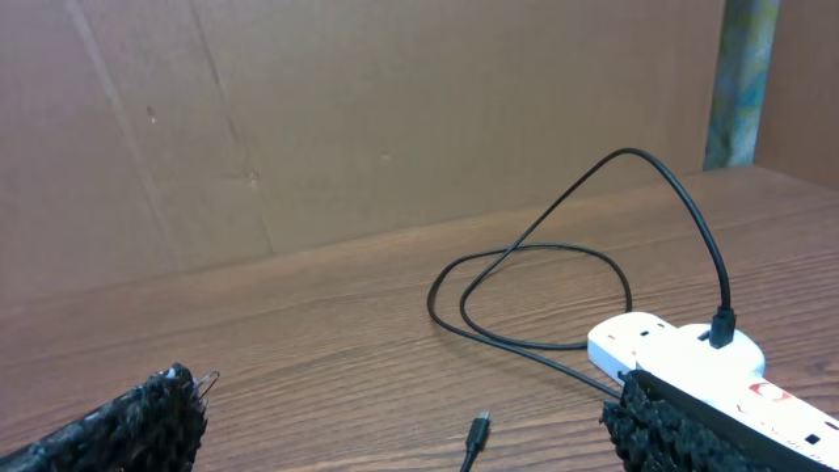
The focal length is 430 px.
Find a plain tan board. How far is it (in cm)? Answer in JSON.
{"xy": [429, 110], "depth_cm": 58.1}
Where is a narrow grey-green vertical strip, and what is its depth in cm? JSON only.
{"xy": [750, 19], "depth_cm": 59.8}
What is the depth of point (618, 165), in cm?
63.4
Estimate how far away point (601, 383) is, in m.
0.310
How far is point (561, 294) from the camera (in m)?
0.425
